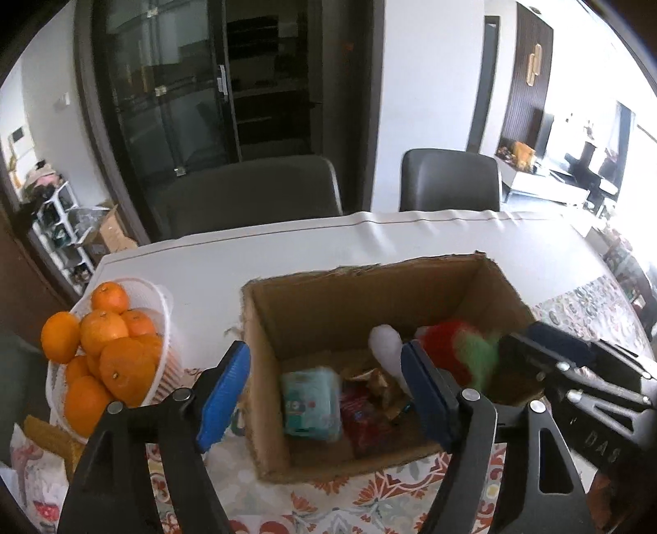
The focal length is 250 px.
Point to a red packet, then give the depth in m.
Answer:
(366, 419), 0.228 m

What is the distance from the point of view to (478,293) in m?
0.236

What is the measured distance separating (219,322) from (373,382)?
233 mm

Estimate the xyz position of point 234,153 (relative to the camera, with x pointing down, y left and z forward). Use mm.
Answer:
(-677, 487, 1168)

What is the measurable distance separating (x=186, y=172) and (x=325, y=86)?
0.917 meters

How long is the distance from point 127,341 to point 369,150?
52.18 inches

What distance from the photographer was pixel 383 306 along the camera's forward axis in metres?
0.243

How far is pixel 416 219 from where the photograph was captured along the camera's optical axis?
1.663 feet

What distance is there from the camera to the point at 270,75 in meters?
2.167

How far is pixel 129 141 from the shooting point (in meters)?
0.934

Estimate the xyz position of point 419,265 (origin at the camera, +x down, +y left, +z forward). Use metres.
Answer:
(-0.012, -0.082, 0.209)

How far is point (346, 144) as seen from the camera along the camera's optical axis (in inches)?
53.94

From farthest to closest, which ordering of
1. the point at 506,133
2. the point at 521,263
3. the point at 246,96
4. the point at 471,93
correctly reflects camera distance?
1. the point at 246,96
2. the point at 506,133
3. the point at 471,93
4. the point at 521,263

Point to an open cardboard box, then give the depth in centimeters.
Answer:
[370,271], 20.4 centimeters

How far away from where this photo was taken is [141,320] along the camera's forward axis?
0.925 feet

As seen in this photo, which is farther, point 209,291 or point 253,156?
point 253,156

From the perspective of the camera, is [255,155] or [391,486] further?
[255,155]

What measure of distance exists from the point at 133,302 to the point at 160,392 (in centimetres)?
17.3

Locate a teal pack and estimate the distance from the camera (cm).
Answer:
(312, 405), 21.9 cm

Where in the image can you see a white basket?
(160,304)

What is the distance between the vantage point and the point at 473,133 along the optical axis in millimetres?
2156
